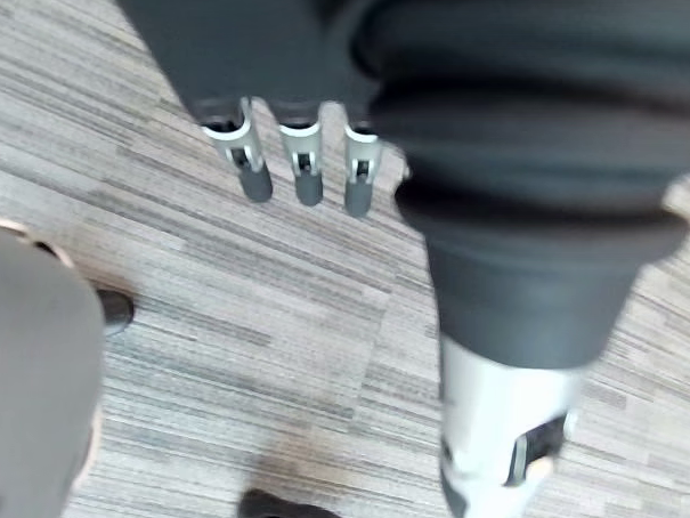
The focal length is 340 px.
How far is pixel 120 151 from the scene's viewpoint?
1.809ft

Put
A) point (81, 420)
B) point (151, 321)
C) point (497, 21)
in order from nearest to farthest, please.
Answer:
point (497, 21) < point (81, 420) < point (151, 321)

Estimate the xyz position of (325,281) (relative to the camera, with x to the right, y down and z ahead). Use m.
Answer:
(-0.035, 0.041, 0.621)

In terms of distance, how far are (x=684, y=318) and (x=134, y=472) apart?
1309 millimetres

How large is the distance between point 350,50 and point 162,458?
63.0 cm

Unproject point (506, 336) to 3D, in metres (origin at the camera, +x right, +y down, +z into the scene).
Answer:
(0.039, 0.019, 0.082)

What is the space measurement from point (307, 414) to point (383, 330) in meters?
0.200

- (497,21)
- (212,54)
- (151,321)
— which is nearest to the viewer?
(497,21)

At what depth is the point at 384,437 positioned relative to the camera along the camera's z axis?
0.622 meters

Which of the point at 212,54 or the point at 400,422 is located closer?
the point at 212,54

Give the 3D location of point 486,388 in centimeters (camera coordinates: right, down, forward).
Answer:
(4.0, 3.7, 9.5)

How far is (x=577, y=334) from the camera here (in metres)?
0.079

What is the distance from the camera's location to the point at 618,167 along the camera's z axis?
0.203 ft

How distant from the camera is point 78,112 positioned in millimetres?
541

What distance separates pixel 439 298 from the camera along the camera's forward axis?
93mm

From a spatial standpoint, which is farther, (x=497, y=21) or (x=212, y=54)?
(x=212, y=54)

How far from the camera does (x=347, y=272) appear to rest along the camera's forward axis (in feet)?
2.085

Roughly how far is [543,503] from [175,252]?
2.914 ft

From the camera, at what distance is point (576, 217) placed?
0.064 meters

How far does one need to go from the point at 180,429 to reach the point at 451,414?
1.777 feet

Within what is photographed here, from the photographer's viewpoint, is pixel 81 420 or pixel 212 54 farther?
pixel 81 420

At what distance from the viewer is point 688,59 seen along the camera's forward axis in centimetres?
6.2

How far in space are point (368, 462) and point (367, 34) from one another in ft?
2.237
